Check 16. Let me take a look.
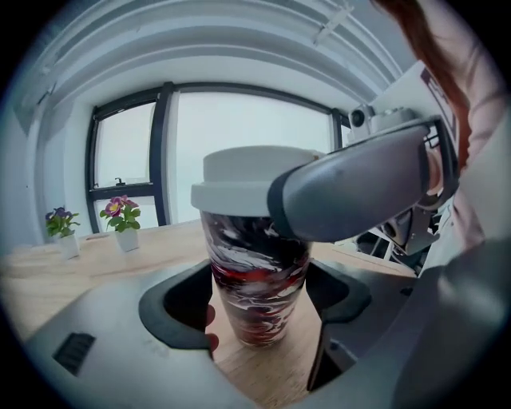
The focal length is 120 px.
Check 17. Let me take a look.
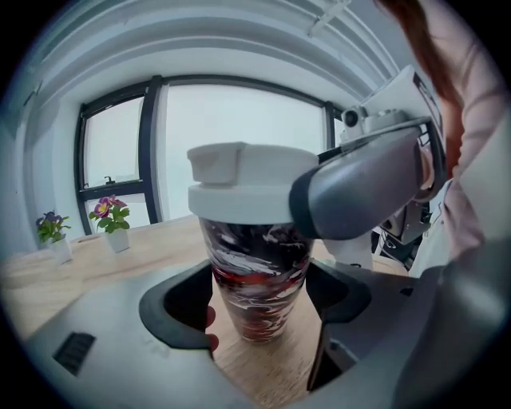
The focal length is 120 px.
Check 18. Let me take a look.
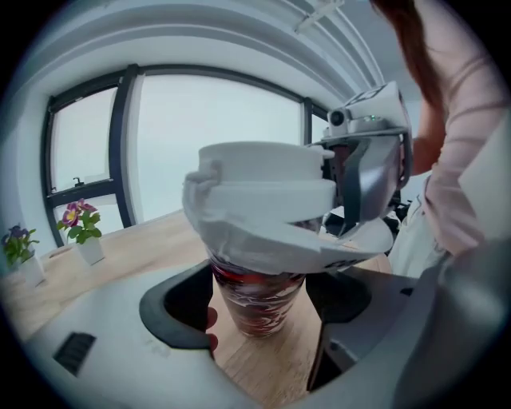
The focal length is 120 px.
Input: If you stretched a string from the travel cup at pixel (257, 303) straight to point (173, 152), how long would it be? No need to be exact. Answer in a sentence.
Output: I'd say 99 centimeters.
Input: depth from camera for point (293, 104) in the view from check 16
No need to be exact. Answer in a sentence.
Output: It's about 97 centimeters away.
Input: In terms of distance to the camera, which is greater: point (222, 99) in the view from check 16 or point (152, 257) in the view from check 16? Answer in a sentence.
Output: Point (222, 99) in the view from check 16, it's more distant.
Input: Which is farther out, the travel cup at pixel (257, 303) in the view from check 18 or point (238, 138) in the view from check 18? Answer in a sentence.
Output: Point (238, 138) in the view from check 18 is further.
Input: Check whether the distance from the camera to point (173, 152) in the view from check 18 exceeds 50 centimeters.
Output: yes
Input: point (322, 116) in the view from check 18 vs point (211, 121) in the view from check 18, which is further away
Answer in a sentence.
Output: It would be point (322, 116) in the view from check 18.
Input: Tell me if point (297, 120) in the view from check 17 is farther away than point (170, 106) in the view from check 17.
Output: yes
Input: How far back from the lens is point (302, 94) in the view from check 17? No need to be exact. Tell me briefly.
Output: 92 centimeters.
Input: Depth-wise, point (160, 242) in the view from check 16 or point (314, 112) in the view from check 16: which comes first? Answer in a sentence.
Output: Point (160, 242) in the view from check 16 is closest.
